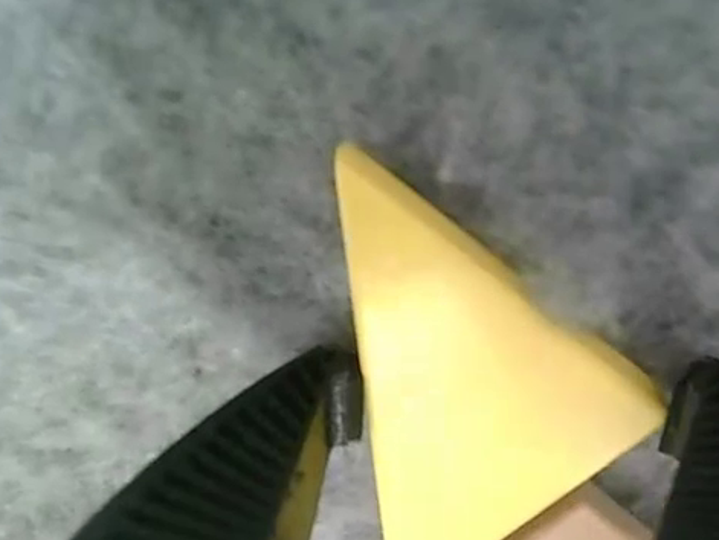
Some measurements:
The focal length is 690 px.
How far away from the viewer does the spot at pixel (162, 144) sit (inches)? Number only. 4.0
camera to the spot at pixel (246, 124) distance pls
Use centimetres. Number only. 9.9
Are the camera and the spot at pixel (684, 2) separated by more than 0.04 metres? yes
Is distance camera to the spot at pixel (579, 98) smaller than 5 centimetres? no
